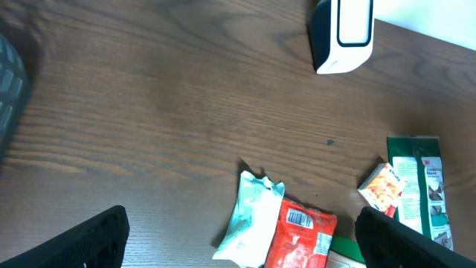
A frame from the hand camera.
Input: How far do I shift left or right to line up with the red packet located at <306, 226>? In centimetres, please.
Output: 10.1 cm right to line up with the red packet located at <306, 226>.
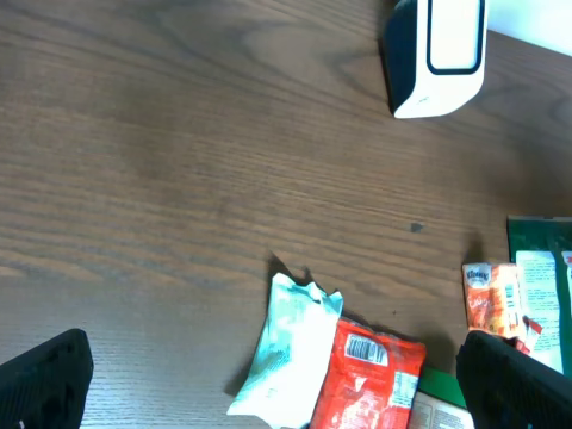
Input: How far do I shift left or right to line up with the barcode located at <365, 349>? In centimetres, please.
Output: 9.0 cm right to line up with the barcode located at <365, 349>.
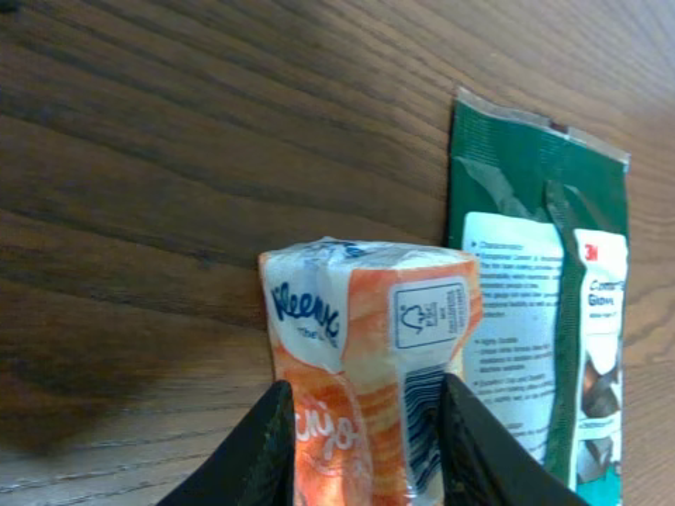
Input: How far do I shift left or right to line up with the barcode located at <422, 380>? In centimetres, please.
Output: 1.2 cm right to line up with the barcode located at <422, 380>.
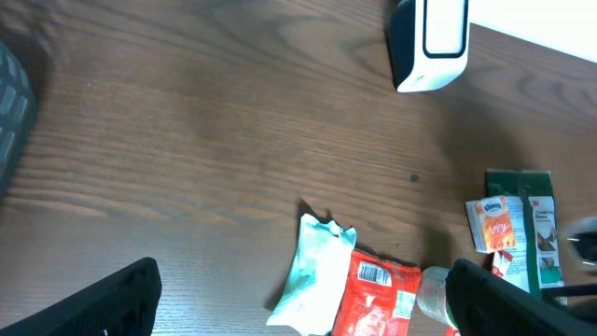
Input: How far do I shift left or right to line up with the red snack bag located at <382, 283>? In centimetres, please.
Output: 9.9 cm right to line up with the red snack bag located at <382, 283>.
